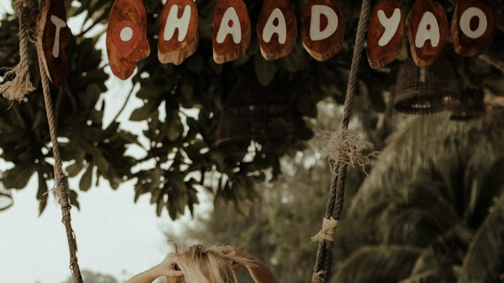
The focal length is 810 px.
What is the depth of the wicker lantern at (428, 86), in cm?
340.8
